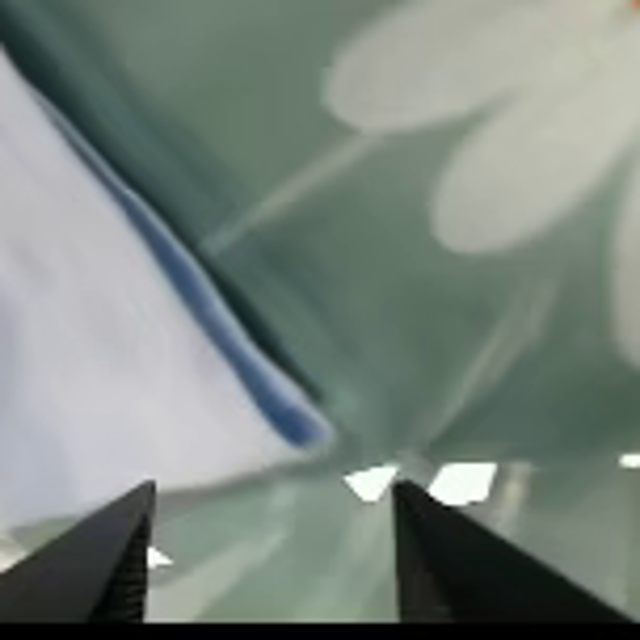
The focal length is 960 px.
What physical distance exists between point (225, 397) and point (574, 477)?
7.9cm

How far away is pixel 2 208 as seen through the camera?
0.213 metres

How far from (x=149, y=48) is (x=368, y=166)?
0.043 m

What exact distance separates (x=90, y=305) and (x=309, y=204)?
0.076 meters

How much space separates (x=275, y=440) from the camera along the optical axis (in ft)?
0.709

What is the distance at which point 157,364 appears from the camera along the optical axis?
0.221 metres

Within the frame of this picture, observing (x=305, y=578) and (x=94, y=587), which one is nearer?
(x=94, y=587)

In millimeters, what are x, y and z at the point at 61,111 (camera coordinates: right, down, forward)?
(-50, -40, 183)

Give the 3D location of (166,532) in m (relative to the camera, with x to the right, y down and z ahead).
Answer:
(-0.044, 0.060, 0.272)

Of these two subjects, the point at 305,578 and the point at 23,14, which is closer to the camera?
the point at 23,14

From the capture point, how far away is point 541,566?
0.153m

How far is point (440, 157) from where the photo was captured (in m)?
0.147

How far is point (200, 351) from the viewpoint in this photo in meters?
0.209

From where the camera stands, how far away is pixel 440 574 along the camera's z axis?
0.536ft

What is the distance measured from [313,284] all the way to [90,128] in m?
0.052

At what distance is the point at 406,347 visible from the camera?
176 millimetres

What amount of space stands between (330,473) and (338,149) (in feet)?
0.279

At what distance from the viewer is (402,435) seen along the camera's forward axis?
0.632 feet

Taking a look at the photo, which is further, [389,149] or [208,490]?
[208,490]

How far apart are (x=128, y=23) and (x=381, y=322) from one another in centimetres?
6.8

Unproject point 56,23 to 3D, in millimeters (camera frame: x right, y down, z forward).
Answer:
(-47, -53, 169)
